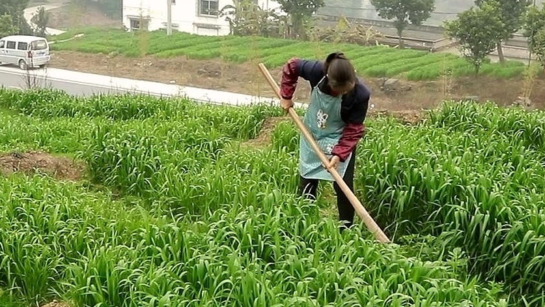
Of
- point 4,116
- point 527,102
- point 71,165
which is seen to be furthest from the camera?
point 527,102

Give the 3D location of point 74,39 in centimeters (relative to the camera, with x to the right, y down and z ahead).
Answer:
(-802, -462, 3308)

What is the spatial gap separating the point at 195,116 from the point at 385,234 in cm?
472

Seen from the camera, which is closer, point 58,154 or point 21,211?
point 21,211

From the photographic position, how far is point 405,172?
637 centimetres

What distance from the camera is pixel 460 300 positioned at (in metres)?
4.42

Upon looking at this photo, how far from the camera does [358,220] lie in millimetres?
5912

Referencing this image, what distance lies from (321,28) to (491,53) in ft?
29.1

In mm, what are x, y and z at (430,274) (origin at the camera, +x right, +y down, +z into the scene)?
(887, 675, 4717)

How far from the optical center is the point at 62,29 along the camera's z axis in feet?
131

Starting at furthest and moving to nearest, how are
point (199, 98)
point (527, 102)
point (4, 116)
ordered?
point (199, 98), point (527, 102), point (4, 116)

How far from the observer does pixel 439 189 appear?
609 cm

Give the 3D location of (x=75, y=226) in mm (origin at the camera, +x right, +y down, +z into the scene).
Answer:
(-1378, 508, 5749)

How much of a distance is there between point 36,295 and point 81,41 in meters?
27.9

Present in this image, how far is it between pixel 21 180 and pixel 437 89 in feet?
51.5

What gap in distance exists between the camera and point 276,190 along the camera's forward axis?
6.09 m

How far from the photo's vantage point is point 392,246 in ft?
16.8

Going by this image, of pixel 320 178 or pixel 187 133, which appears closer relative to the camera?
pixel 320 178

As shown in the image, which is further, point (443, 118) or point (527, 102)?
point (527, 102)

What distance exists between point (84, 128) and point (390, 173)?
489 cm

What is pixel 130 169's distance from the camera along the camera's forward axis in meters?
7.64

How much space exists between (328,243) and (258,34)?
2637 cm

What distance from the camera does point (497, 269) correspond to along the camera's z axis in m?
5.37
